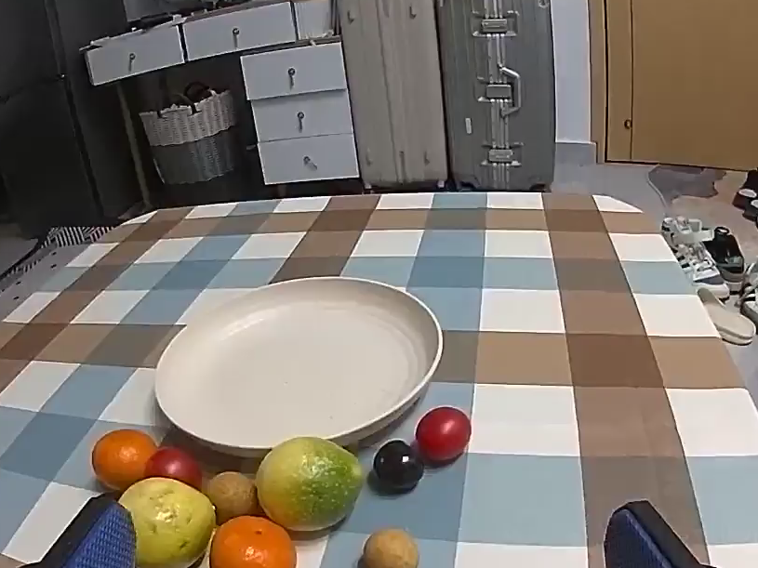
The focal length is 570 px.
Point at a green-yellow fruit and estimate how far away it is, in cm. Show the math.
Location: (309, 483)
Endpoints: (261, 461), (352, 506)
Size in the image = sqrt((352 - 261)^2 + (506 - 461)^2) = 102 px
Actual size ≈ 4.9 cm
Distance = focal length * actual size / size in the image = 570 * 4.9 / 102 = 27.4 cm
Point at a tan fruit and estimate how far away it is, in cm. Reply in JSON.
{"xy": [392, 555], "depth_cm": 24.8}
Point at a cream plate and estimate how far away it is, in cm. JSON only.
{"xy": [330, 357], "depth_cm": 41.1}
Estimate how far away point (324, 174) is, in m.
1.922
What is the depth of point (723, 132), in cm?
197.4
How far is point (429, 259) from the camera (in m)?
0.540
